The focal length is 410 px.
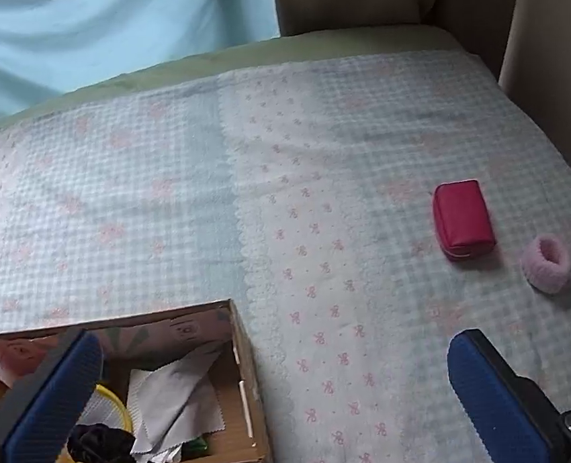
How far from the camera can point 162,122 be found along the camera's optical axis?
719 mm

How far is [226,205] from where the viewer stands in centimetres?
60.2

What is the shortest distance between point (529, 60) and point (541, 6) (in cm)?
14.6

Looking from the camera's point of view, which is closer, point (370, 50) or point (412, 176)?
point (412, 176)

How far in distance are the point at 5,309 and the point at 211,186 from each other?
0.393m

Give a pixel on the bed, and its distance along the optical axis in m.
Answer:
(338,160), 0.623 m

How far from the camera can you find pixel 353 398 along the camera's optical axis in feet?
1.416

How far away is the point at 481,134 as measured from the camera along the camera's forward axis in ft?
2.039

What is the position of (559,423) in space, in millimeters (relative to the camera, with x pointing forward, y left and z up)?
(67, -59, -42)

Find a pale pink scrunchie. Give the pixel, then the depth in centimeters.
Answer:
(548,264), 43.3 centimeters

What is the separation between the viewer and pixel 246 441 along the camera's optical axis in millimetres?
411

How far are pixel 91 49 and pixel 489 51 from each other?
105.8 cm

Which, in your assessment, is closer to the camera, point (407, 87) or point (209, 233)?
point (209, 233)

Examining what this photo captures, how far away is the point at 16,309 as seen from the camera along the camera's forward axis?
53.3cm

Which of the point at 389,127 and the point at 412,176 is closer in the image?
the point at 412,176

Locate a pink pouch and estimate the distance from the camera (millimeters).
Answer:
[464,219], 492 millimeters

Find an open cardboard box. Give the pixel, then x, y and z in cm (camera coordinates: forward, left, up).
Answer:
(251,402), at (36.1, 3.1, -15.9)

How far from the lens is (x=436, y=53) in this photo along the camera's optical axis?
75.2cm

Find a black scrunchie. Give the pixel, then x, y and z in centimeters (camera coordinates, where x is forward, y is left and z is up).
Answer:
(100, 445), at (35.9, 19.1, -22.8)

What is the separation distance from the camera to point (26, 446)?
6.7 cm

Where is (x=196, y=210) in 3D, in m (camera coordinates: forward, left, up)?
(0.603, 0.132, 0.031)

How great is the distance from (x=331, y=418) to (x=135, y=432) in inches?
8.65
